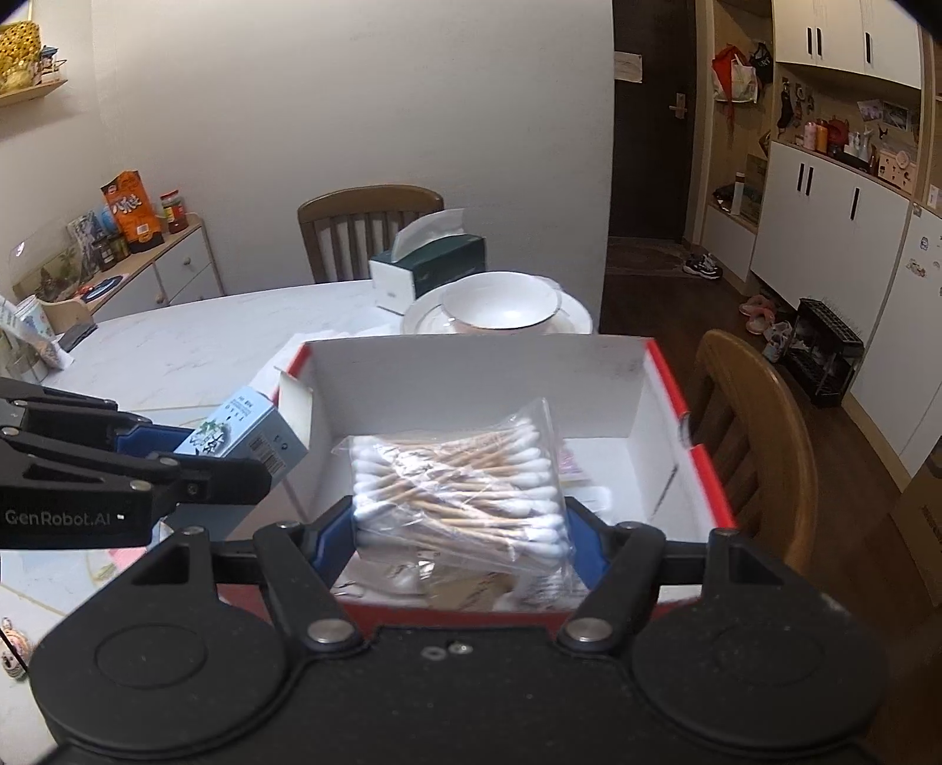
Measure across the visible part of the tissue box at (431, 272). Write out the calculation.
Actual size ≈ 16.2 cm
Endpoints: (374, 287), (485, 260)
Apparent size = √((485 - 374)² + (287 - 260)²) = 114 px
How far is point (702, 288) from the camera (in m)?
2.253
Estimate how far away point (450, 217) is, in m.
0.581
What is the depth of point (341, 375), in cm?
35.7
